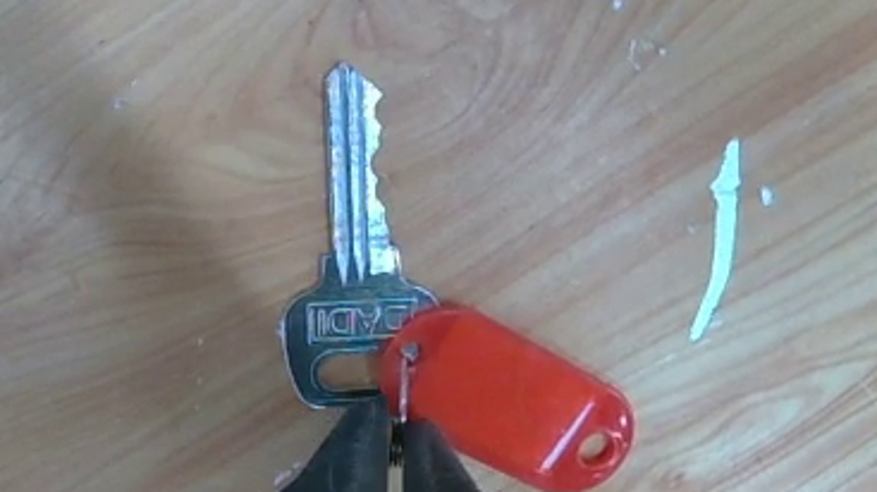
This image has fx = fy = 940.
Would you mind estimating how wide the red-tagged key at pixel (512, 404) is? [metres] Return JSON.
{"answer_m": 0.021}
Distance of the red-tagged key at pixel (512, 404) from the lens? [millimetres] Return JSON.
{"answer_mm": 151}
